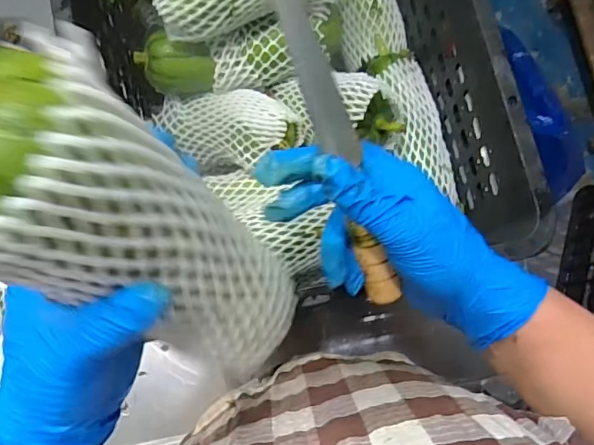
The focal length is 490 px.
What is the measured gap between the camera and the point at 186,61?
1.557 feet

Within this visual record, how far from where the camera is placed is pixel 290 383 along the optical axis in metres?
0.39

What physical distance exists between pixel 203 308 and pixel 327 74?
5.56 inches

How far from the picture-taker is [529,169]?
381 millimetres

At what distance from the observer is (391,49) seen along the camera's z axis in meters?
0.55

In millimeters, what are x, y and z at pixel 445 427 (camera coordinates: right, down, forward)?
(79, 109, 256)

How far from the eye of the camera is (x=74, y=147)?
154 mm

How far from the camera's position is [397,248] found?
26.9 centimetres

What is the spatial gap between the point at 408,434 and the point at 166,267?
15.9cm

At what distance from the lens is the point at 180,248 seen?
7.96 inches

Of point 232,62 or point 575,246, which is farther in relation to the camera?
point 575,246

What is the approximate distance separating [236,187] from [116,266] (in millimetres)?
256

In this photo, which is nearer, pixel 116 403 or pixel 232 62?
pixel 116 403

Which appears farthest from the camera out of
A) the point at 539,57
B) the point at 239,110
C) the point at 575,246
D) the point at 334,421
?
the point at 539,57

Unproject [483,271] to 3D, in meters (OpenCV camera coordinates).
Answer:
(0.107, 0.028, 0.279)

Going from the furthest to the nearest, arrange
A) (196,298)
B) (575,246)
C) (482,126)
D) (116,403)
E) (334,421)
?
(575,246) > (482,126) > (334,421) > (116,403) > (196,298)

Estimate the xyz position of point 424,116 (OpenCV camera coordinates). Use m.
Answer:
(0.132, -0.110, 0.515)

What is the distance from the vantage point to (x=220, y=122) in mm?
502

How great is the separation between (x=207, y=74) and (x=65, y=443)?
0.35m

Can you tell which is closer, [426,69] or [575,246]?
[426,69]

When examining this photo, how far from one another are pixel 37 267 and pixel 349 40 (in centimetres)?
47.9

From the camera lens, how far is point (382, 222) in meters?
0.26

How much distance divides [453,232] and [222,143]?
0.987 feet
